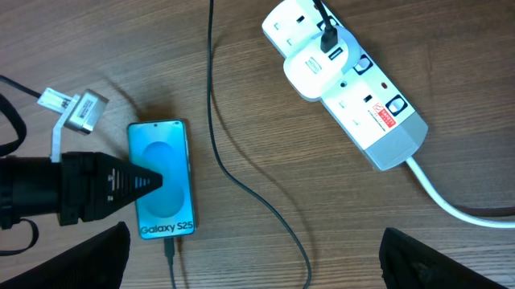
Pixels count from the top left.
the phone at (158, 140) side relative to gripper (left/right): left
TCP to the phone along tool axis: 0.219 m
